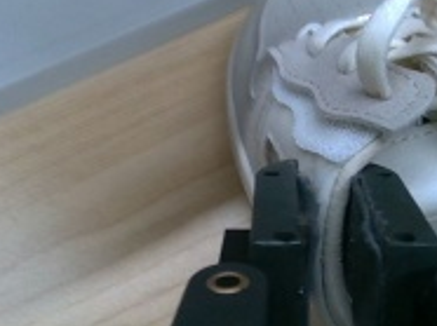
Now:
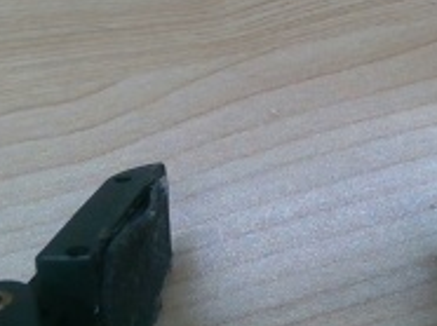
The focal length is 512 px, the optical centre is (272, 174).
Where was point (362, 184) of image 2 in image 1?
out of view
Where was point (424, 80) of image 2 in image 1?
out of view
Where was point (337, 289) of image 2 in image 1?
out of view
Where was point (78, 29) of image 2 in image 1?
out of view
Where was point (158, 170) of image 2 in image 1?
on the gripper
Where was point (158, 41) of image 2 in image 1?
out of view
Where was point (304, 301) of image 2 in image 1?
out of view
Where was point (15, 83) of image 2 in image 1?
out of view
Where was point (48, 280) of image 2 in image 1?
on the gripper
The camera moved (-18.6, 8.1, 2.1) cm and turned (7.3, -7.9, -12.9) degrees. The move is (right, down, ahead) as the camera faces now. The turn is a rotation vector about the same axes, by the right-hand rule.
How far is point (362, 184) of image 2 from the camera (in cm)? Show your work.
Match in image 1: out of view, so can't triangulate
Depth by eye ≈ 11.8 cm
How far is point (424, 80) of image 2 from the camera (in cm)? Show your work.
Match in image 1: out of view, so can't triangulate
Depth by eye ≈ 13.3 cm
